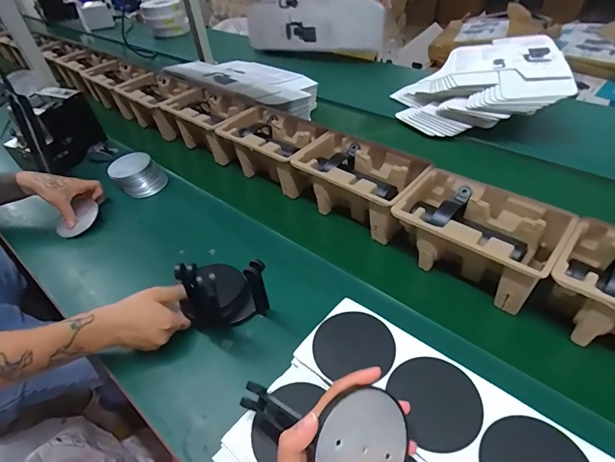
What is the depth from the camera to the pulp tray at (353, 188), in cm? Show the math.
Opposite edges: (291, 165), (395, 218)
Physical size across the view ≈ 22.2 cm
Size in pixels = sqrt((395 - 291)^2 + (218 - 165)^2) = 117 px
Focal length ≈ 370 px
Distance from the camera = focal length * physical size / size in pixels = 370 * 22.2 / 117 = 70.2 cm
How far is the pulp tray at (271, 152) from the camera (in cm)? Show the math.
Opposite edges: (215, 132), (327, 130)
Physical size across the view ≈ 24.9 cm
Size in pixels = sqrt((327 - 215)^2 + (132 - 130)^2) = 112 px
Distance from the camera = focal length * physical size / size in pixels = 370 * 24.9 / 112 = 82.3 cm
